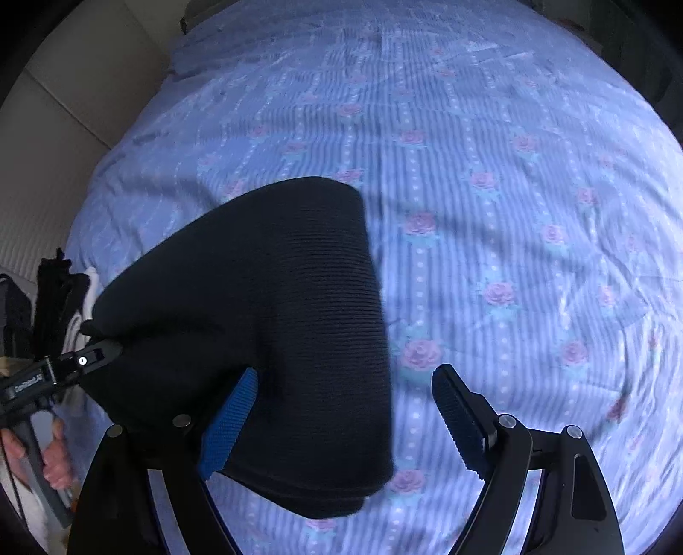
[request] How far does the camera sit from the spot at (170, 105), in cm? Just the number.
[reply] 37.0
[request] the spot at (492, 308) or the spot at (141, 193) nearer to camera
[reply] spot at (492, 308)
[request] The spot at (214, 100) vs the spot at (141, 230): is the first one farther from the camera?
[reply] Yes.
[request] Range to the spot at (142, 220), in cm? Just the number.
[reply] 25.7
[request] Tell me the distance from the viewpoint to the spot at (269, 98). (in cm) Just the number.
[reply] 24.7
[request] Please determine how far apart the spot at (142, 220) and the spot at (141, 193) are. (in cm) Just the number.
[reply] 6.8
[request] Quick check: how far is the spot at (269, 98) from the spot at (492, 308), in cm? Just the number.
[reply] 32.6
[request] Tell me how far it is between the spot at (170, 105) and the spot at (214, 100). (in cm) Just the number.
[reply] 22.8
